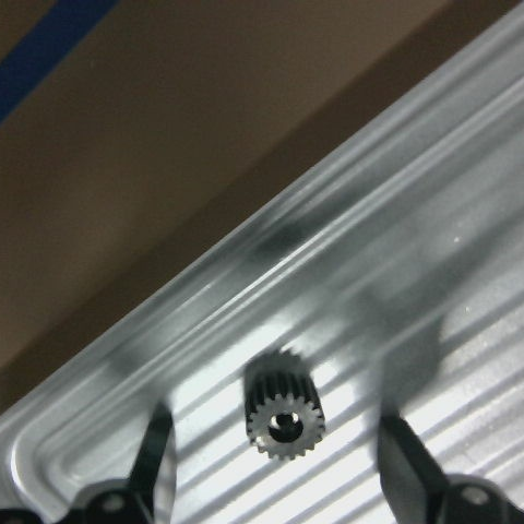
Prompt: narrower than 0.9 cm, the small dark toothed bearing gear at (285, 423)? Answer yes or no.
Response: No.

